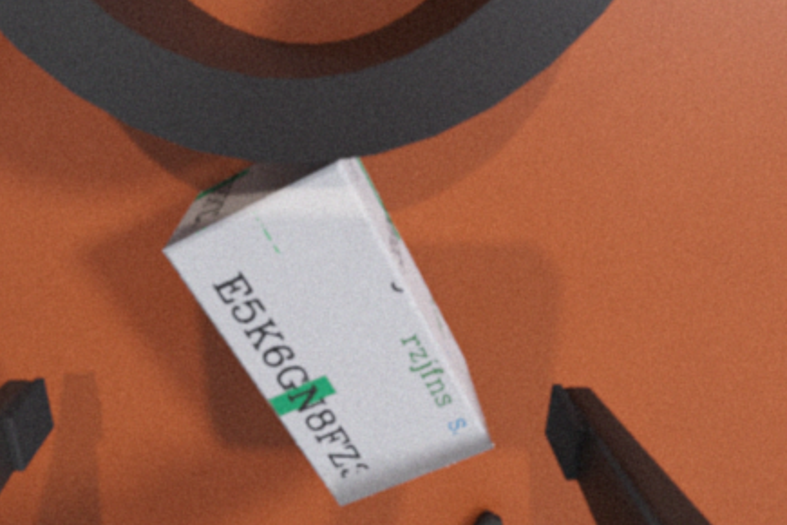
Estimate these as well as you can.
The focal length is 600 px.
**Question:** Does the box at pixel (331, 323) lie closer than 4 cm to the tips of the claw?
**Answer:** Yes.

